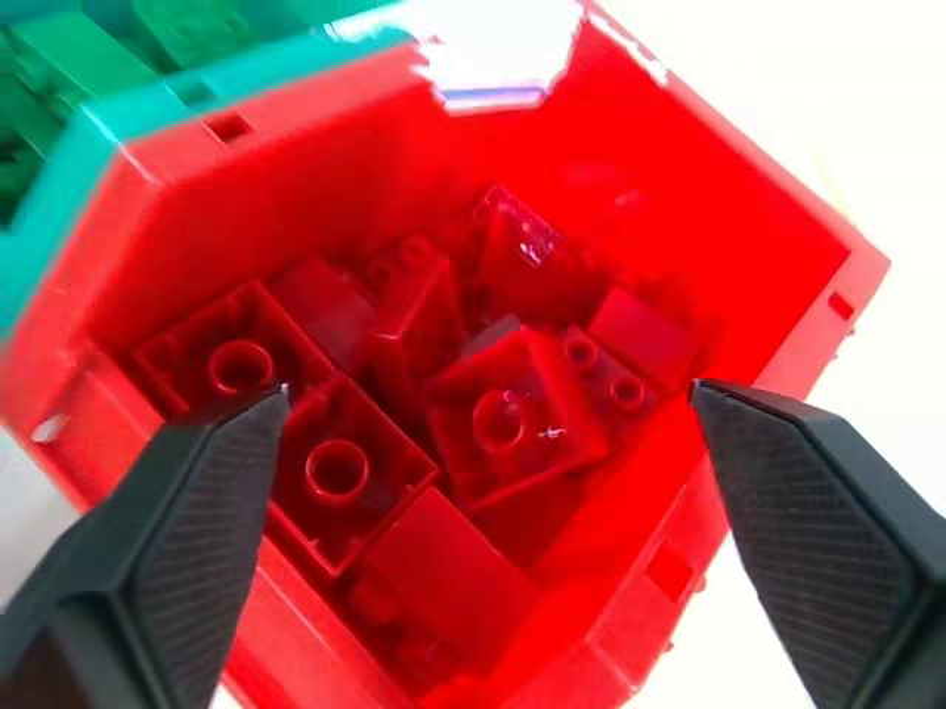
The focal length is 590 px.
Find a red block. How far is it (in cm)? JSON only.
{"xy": [513, 421], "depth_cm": 14.2}
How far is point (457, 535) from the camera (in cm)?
12.2
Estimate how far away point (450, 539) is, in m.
0.121
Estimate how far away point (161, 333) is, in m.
0.120
